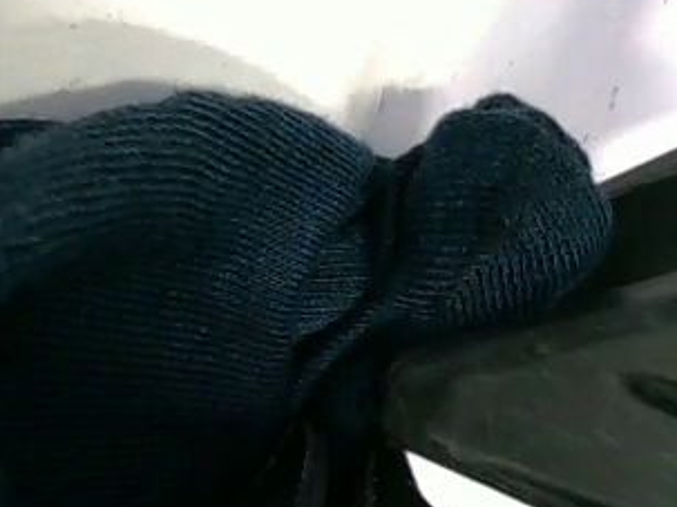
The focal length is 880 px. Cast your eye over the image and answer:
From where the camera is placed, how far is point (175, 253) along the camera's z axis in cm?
10.7

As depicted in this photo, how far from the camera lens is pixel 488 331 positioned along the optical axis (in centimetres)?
12.7

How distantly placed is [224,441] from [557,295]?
54 millimetres

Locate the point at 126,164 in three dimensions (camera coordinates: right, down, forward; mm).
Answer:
(-23, -10, 98)

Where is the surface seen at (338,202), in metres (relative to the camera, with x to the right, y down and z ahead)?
(0.000, -0.007, 0.127)

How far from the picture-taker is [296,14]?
0.126m

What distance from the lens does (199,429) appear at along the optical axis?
11.6 cm

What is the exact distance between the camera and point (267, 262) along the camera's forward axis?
11.9 cm

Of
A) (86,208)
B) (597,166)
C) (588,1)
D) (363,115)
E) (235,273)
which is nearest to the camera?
(86,208)

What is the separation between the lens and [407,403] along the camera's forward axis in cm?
12.1

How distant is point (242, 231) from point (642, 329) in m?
0.054

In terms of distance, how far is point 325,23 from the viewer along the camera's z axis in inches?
5.18

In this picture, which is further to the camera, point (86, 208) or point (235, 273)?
point (235, 273)

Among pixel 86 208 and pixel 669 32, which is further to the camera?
pixel 669 32

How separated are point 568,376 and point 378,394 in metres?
0.029

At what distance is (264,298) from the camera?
12.0cm

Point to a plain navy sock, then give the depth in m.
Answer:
[101, 349], 0.104 m
